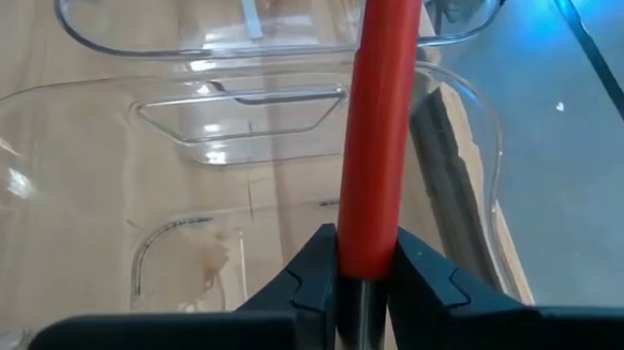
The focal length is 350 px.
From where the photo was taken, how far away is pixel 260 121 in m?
0.21

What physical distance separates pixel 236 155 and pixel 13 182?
114mm

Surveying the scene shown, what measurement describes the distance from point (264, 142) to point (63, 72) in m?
0.12

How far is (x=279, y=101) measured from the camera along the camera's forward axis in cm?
21.3

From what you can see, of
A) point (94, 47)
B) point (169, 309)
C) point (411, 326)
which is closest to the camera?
point (411, 326)

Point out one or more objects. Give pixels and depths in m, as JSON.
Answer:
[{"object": "red spatula", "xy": [379, 125], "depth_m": 0.074}]

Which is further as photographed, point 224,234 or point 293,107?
point 293,107

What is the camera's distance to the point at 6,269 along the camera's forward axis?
17.2cm

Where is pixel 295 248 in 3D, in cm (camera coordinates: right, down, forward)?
(-0.9, 3.9, 18.5)

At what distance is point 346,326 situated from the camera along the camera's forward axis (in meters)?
0.08

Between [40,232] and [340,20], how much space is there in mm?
213

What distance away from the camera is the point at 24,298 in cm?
16.8

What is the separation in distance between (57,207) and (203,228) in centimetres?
7.5

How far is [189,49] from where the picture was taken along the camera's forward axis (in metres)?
0.22

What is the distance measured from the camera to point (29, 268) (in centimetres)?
17.3

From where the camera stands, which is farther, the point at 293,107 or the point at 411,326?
the point at 293,107

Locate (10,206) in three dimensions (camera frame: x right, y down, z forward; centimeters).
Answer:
(-15.3, 1.6, 18.1)

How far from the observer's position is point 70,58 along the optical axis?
0.21 metres
